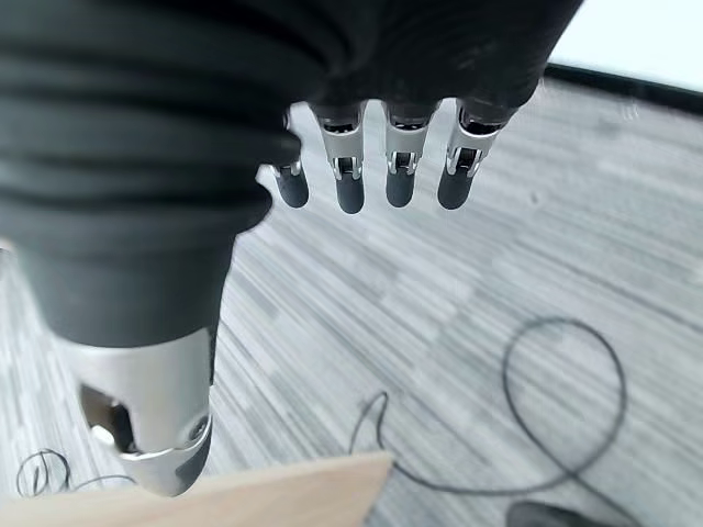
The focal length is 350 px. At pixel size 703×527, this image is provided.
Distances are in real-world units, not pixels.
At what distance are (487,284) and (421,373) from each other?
21.8 cm

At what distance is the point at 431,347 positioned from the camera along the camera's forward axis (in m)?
0.688

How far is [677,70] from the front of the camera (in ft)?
1.793

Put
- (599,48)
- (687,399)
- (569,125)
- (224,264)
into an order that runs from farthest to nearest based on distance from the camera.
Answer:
(569,125) → (599,48) → (687,399) → (224,264)

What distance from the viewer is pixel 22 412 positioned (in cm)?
128.3

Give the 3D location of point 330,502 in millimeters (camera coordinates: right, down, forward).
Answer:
(-5, 292, 460)

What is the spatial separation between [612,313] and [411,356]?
1.131ft

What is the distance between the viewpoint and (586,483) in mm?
511

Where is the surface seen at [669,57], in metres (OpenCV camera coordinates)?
(0.539, -0.360, 0.538)

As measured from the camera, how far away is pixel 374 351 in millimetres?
740

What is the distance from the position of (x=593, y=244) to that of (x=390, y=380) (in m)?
0.452

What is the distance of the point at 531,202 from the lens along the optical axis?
0.706 m

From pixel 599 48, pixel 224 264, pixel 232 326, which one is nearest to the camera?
pixel 224 264

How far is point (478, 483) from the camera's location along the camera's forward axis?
572mm

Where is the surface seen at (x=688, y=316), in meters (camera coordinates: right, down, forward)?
(0.548, 0.054, 0.528)

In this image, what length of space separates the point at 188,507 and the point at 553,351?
58.8cm

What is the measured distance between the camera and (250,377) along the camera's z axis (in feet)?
2.843

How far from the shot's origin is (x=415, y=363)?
2.265 feet

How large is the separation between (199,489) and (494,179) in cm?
77.4

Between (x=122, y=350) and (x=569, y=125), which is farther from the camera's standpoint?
(x=569, y=125)

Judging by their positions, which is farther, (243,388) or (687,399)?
(243,388)

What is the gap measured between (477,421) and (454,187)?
1.850ft
